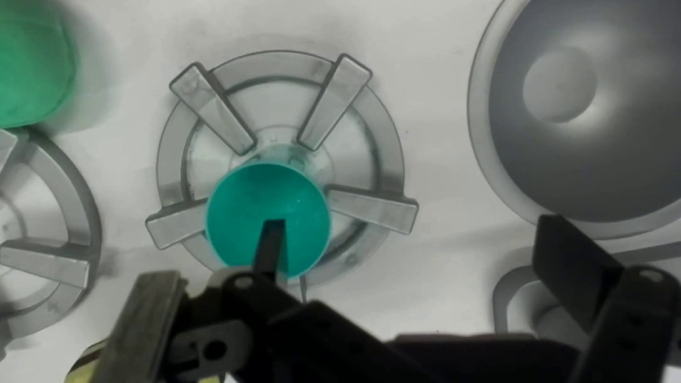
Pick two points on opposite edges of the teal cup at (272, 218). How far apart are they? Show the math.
True span ≈ 5.7 cm
Edges: (217, 254), (320, 188)
Apparent span = sqrt((320 - 217)^2 + (254 - 188)^2) = 122 px
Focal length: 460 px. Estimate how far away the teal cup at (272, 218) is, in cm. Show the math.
Depth = focal length * true span / apparent span = 460 * 5.7 / 122 = 21.5 cm
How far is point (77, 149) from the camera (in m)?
0.25
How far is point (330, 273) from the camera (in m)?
0.27
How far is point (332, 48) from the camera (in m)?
0.24
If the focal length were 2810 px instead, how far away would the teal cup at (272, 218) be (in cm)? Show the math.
Depth = focal length * true span / apparent span = 2810 * 5.7 / 122 = 131.3 cm
